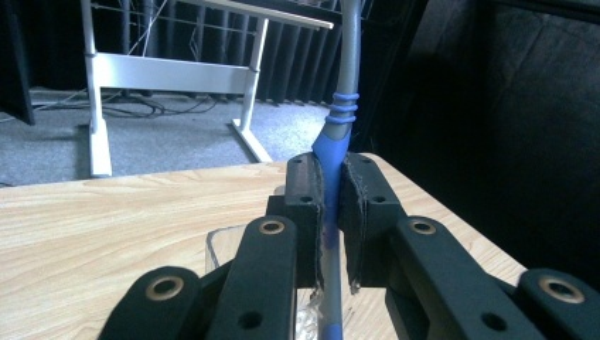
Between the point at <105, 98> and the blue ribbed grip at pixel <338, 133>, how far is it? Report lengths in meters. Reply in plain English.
It comes to 2.03m.
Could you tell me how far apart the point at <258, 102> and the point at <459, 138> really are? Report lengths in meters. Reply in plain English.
Roughly 1.51m in a straight line.
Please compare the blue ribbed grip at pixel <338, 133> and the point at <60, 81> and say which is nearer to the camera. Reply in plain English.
Should be the blue ribbed grip at pixel <338, 133>.
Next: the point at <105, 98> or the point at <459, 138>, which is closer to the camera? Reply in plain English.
That would be the point at <459, 138>.
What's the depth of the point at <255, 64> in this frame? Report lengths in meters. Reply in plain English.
I'd estimate 1.58m.
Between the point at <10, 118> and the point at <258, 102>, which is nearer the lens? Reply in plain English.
The point at <10, 118> is closer to the camera.
